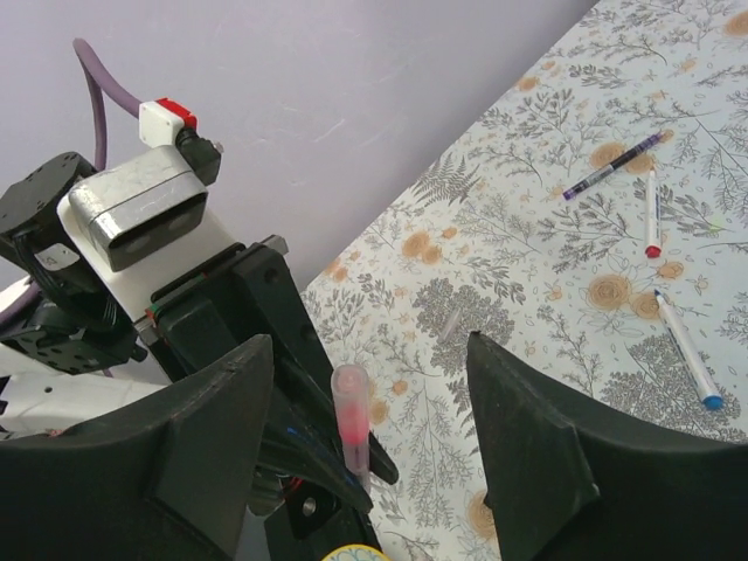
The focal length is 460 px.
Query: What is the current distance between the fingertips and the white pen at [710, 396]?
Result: Distance from the fingertips to the white pen at [710, 396]: 32.5 centimetres.
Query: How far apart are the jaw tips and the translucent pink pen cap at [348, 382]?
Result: The Euclidean distance from the gripper fingertips to the translucent pink pen cap at [348, 382] is 2.0 centimetres.
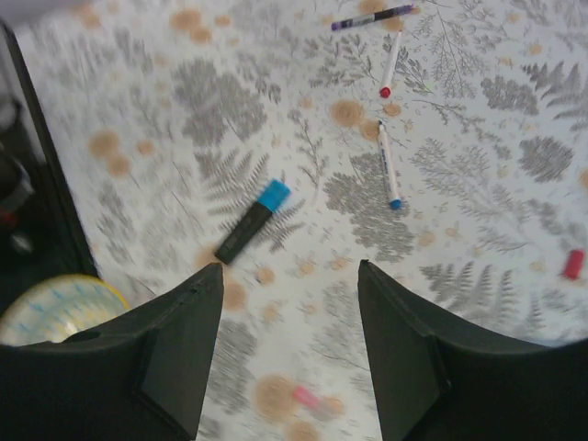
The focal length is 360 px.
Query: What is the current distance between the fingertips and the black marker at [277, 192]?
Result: Distance from the fingertips to the black marker at [277, 192]: 24.8 centimetres.
